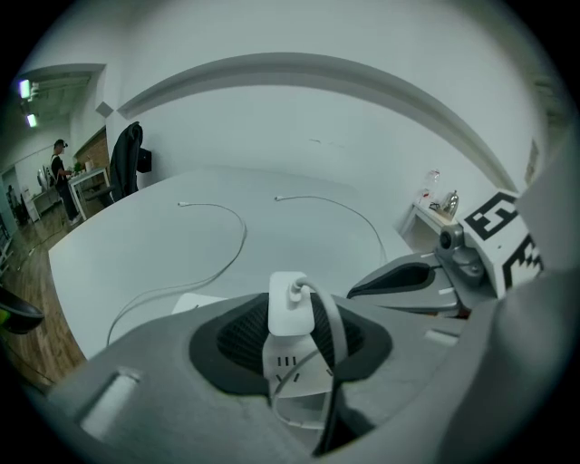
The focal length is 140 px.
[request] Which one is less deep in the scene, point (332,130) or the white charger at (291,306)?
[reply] The white charger at (291,306)
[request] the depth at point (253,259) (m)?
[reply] ~0.225 m
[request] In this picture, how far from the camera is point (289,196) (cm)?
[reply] ~50.1 cm
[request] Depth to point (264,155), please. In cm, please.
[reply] ~92.8 cm
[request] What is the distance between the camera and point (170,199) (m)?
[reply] ~0.369 m
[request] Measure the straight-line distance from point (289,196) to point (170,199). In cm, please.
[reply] ~41.9 cm
